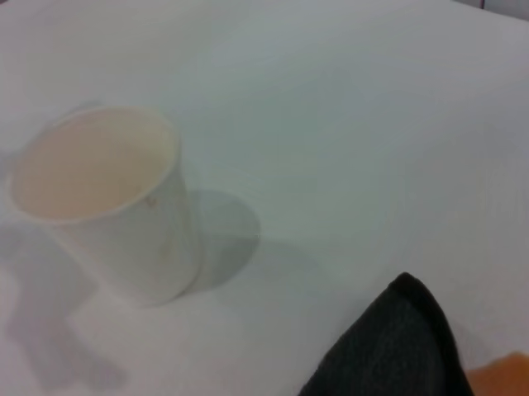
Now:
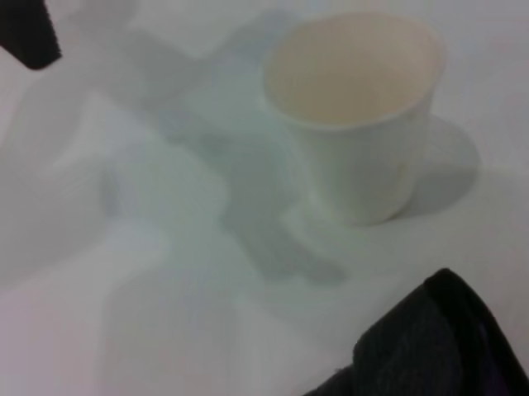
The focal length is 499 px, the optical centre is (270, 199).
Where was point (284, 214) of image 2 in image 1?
[76, 306]
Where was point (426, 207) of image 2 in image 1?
[212, 279]
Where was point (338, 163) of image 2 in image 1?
[96, 253]
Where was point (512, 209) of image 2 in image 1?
[286, 272]
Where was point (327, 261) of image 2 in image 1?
[116, 349]
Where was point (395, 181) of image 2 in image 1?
[169, 261]
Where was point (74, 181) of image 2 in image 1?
out of view
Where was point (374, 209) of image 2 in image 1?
[158, 290]
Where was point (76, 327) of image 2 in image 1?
out of view
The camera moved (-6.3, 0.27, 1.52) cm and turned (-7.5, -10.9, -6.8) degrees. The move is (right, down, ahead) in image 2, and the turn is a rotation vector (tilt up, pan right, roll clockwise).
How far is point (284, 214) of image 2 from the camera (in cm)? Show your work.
In image 1: (76, 306)
Lens distortion: small
With the camera's turn undone = (76, 306) rotated by (7.5, 10.9, 6.8) degrees = (174, 219)
Shift in x = 174 - 284 = -110 px
Pixels from centre = 174 - 270 = -96 px
Depth = (focal length · move right - pixels from centre · move ahead) / shift = (499 · (-6.3) - (-96) · 1.52) / (-110) = (-3143.7 - (-145.92)) / (-110) = -2997.78 / (-110) = 27.3 cm
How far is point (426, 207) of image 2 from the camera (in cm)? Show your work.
In image 1: (212, 279)
Lens distortion: small
With the camera's turn undone = (212, 279) rotated by (7.5, 10.9, 6.8) degrees = (302, 211)
Shift in x = 302 - 426 = -124 px
Pixels from centre = 302 - 270 = 32 px
Depth = (focal length · move right - pixels from centre · move ahead) / shift = (499 · (-6.3) - 32 · 1.52) / (-124) = (-3143.7 - 48.64) / (-124) = -3192.34 / (-124) = 25.7 cm
